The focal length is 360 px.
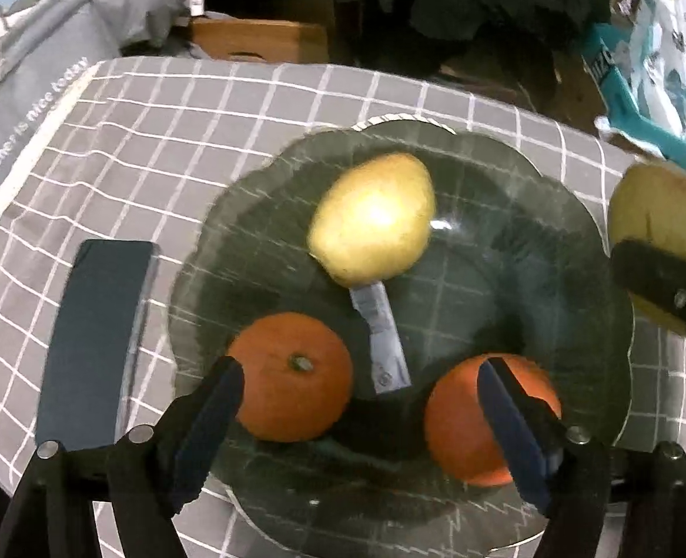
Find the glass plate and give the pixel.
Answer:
(585,243)

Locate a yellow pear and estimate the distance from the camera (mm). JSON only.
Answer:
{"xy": [373, 219], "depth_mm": 173}

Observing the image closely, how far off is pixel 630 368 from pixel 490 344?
8.6 centimetres

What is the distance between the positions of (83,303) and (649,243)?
1.005ft

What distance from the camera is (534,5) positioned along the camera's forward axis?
364 mm

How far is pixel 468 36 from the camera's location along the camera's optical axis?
39.0 cm

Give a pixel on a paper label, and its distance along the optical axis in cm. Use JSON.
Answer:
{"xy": [381, 337], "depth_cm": 20.6}

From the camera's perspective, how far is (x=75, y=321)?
7.70 inches

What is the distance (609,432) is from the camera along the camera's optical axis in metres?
0.128

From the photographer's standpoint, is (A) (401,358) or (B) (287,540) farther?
(A) (401,358)

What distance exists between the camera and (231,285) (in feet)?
0.651

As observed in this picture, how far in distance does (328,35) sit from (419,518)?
2.336 ft

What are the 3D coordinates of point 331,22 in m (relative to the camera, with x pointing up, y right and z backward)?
(0.472, -0.027, -0.546)

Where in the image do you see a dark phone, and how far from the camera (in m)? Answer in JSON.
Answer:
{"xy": [96, 337], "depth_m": 0.192}

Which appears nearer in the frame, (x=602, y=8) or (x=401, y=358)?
(x=401, y=358)

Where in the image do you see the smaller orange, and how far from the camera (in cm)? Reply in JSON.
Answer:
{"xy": [290, 375], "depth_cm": 14.6}

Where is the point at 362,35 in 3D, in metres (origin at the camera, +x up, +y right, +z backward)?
(0.511, 0.036, -0.635)

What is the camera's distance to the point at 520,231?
20.4 centimetres

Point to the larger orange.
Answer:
(478, 420)

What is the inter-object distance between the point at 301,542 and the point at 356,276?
0.132 meters

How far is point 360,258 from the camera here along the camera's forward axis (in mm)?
177

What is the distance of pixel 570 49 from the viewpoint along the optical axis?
15.91 inches

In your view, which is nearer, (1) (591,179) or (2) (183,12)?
(1) (591,179)
